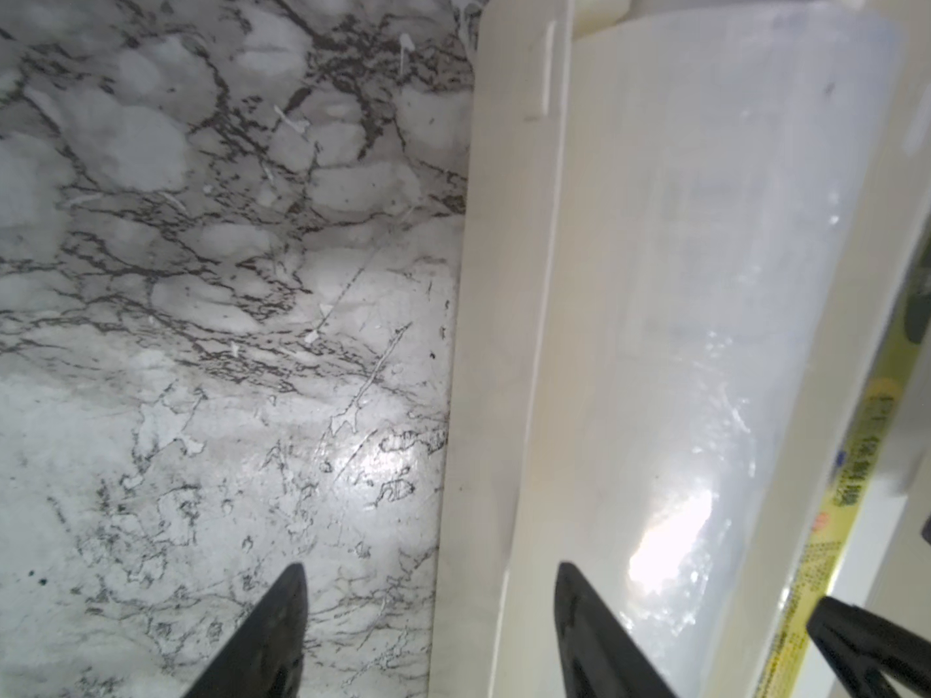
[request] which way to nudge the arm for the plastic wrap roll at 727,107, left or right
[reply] Pretty sure it's right.
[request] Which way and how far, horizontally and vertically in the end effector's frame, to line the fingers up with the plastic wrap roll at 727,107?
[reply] It's 66 mm to the right and 87 mm up.
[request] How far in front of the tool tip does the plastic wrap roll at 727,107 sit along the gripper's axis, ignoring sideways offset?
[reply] The plastic wrap roll at 727,107: 43 mm.
